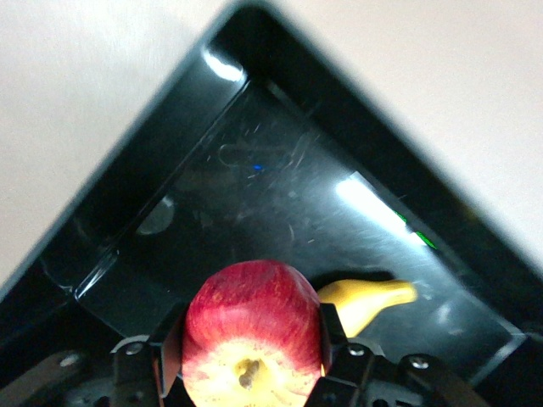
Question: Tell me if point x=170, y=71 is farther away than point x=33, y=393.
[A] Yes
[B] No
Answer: [A]

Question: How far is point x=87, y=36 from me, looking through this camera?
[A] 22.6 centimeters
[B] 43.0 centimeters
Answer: [A]

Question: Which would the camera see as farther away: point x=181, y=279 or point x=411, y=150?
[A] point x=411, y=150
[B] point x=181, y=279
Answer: [B]

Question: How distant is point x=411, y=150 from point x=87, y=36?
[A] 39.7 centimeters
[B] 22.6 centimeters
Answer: [B]

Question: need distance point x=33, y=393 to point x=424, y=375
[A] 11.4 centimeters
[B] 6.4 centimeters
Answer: [A]

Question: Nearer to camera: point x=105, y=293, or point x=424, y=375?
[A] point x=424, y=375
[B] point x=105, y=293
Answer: [A]

